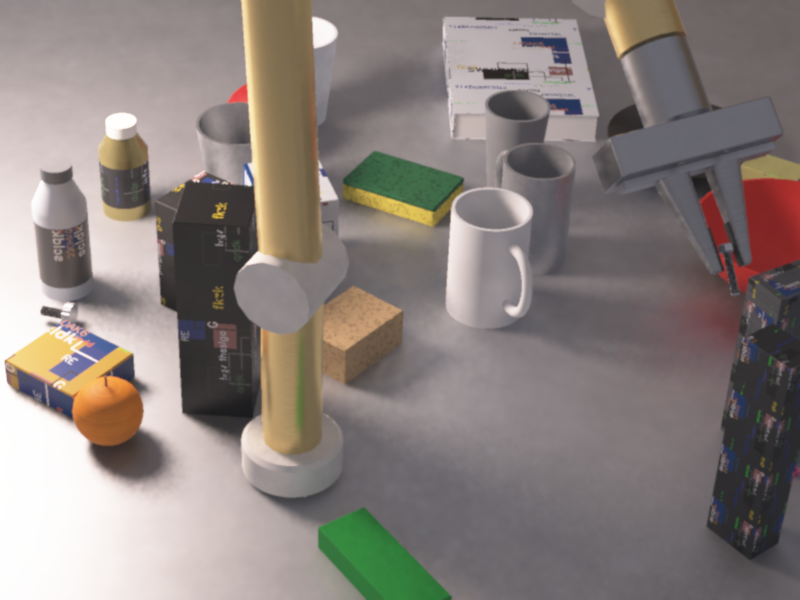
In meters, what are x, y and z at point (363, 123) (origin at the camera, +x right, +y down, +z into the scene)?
(-0.041, -0.200, 1.931)

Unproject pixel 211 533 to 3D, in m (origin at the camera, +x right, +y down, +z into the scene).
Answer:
(-0.153, 0.190, 1.382)

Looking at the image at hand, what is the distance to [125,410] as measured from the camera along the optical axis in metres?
1.436

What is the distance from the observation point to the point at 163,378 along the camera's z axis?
5.062 feet

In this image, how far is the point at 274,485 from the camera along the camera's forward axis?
140.9 cm

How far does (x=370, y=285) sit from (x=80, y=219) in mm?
288

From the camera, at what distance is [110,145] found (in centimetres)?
170.9

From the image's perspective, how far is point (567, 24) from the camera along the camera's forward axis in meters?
2.078

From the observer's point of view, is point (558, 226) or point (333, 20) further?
point (333, 20)

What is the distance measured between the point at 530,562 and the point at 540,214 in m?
0.414

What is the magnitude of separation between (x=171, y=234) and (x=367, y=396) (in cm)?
23.8

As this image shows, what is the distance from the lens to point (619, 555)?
137.8 centimetres

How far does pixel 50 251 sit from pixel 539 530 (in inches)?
21.31

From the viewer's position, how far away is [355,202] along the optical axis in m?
1.795

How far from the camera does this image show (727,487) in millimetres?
1369

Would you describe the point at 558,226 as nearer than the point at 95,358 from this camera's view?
No

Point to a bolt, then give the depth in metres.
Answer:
[729, 266], 1.163 metres

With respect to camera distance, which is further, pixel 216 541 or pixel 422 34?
pixel 422 34
